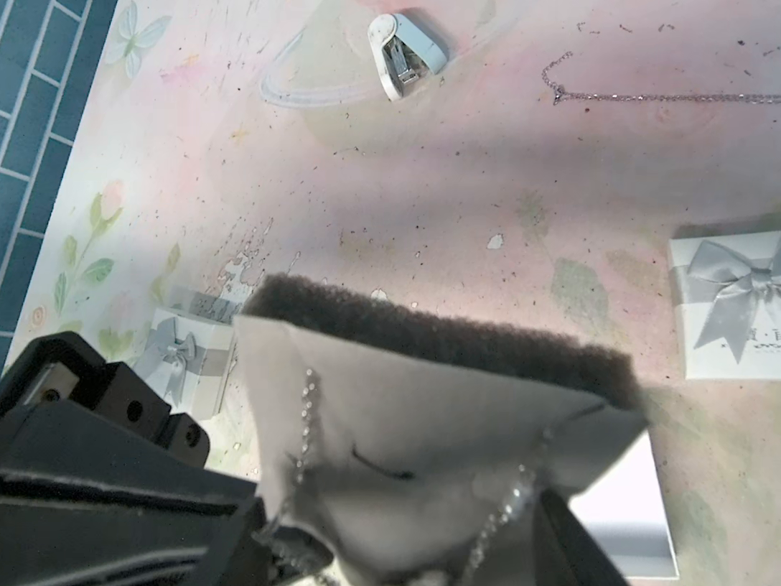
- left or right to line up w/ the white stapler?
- Right
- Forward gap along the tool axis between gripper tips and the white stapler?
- 0.359 m
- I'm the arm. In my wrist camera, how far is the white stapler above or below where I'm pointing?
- Up 0.035 m
